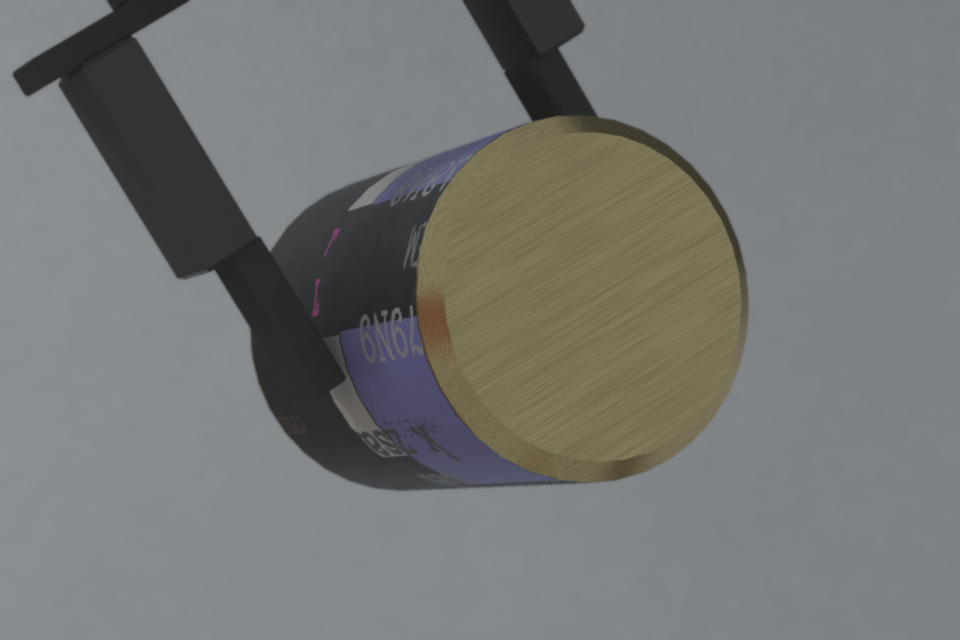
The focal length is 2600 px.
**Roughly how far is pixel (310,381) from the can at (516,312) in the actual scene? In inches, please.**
About 2.2 inches, straight-line.

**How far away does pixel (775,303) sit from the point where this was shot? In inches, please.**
Somewhere near 36.8 inches.

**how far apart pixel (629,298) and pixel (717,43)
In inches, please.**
18.3 inches

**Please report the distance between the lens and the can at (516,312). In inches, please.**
It's about 20.1 inches away.

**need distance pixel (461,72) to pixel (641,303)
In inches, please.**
17.9 inches or so.

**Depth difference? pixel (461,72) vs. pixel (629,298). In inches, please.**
By about 17.5 inches.

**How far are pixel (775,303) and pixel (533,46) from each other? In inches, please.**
Around 15.1 inches, point to point.

